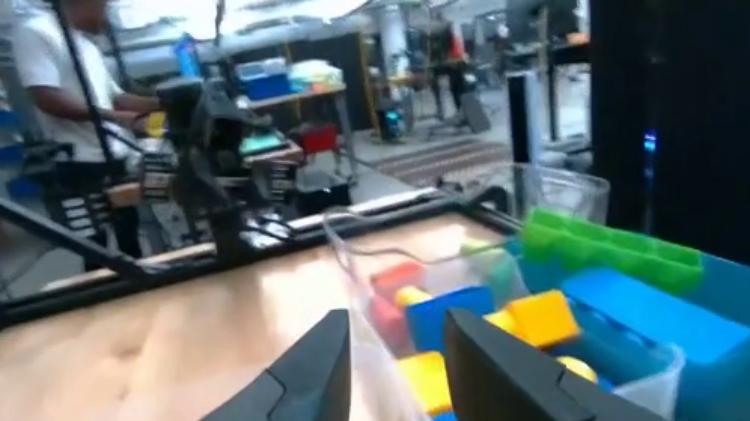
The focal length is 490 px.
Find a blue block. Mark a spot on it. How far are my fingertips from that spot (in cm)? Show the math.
Where the fingertips would meet: pixel (394, 340), depth ≈ 10.9 cm
Blue block: pixel (669, 321), depth ≈ 29.5 cm
Ahead = object depth − fingertip depth = 29.5 − 10.9 = 18.6 cm
Right of the fingertips ≈ 18.5 cm
Down from the fingertips ≈ 2.1 cm
Distance = √(ahead² + right² + down²) = √(18.6² + 18.5² + 2.1²) = 26.3 cm
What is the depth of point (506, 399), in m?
0.074
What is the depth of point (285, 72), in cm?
434.9
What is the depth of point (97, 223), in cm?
224.8
